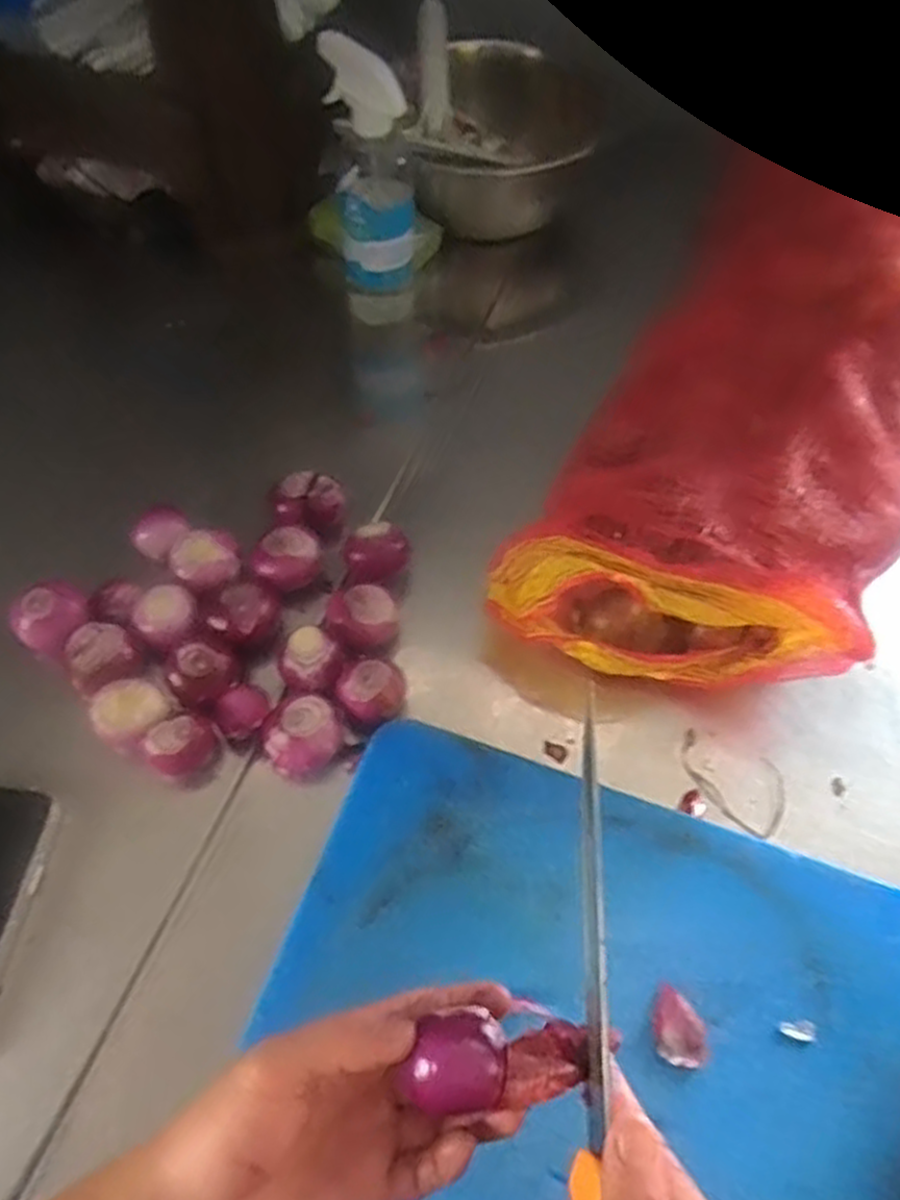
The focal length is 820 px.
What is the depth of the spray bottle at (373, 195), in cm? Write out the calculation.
Endpoints: (349, 36), (384, 327)
Physical span ≈ 25.6 cm
Apparent span = √((384 - 349)² + (327 - 36)²) = 293 px
Distance = focal length · physical span / apparent span = 820 · 25.6 / 293 = 71.6 cm
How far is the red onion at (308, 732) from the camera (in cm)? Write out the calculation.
Endpoints: (303, 694), (303, 781)
Physical span ≈ 6.0 cm
Apparent span = 781 - 694 = 87 px
Distance = focal length · physical span / apparent span = 820 · 6.0 / 87 = 56.6 cm
